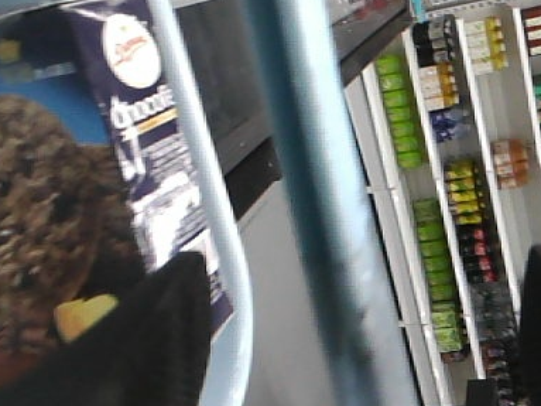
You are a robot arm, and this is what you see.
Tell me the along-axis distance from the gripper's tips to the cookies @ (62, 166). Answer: Approx. 91 millimeters.
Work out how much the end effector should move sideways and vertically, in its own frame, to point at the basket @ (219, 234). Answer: To center the basket @ (219, 234) on the tool axis, the gripper moves 53 millimeters to the left and 59 millimeters down.
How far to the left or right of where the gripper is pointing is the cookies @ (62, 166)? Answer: Just about 91 millimeters to the left.
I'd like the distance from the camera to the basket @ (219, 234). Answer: Maybe 250 millimeters.
